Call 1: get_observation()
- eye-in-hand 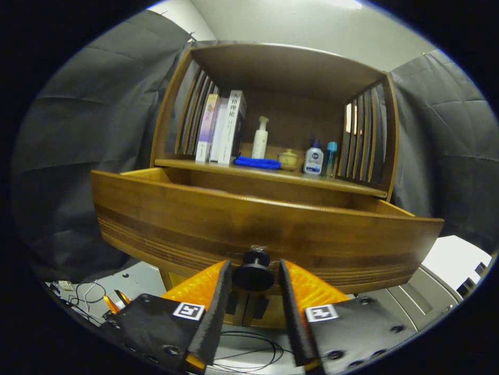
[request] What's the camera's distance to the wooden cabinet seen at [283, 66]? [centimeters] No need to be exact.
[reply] around 38 cm
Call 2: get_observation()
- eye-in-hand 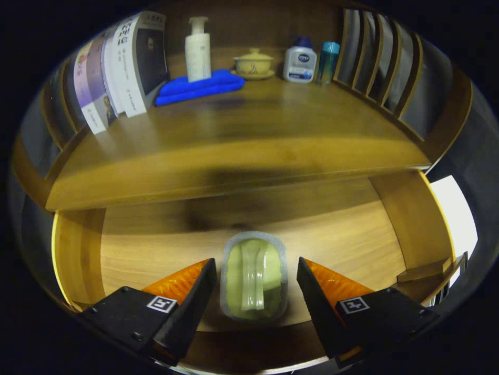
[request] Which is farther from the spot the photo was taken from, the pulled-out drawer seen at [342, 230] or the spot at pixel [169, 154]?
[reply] the pulled-out drawer seen at [342, 230]
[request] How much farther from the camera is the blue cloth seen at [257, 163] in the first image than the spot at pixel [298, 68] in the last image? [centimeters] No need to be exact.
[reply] 25 cm
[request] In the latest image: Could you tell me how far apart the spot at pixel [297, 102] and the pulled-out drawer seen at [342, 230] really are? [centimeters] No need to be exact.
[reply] around 24 cm
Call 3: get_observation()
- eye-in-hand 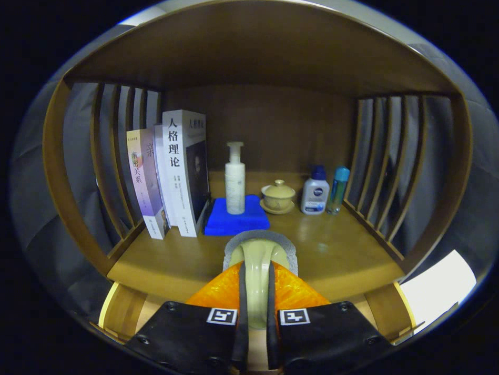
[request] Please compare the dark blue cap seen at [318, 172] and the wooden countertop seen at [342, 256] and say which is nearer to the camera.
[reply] the wooden countertop
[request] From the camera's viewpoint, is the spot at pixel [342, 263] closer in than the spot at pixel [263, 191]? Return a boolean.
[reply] true
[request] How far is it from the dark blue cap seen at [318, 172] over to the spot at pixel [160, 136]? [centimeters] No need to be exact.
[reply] around 34 cm
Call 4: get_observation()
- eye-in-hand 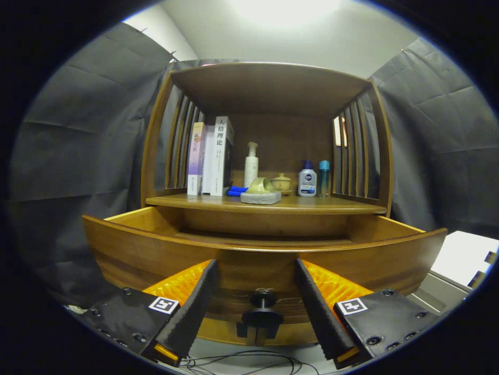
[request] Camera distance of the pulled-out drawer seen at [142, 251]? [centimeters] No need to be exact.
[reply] around 15 cm
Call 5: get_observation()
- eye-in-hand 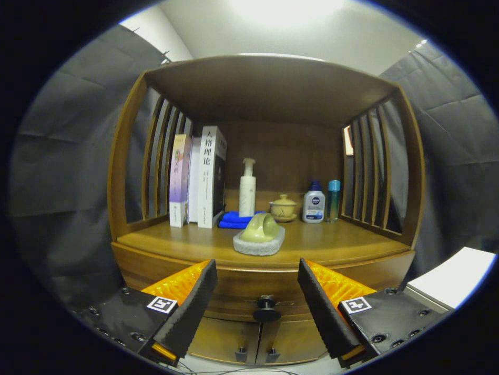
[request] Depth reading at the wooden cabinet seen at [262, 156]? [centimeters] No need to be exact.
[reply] around 56 cm
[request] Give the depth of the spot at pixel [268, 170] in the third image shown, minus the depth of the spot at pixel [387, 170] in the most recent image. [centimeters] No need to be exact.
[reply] 17 cm
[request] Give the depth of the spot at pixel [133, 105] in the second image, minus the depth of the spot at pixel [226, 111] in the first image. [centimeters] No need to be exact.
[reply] -29 cm
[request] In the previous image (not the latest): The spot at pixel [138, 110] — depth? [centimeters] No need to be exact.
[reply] around 86 cm
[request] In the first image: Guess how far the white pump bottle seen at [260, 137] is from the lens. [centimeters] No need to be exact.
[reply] around 55 cm
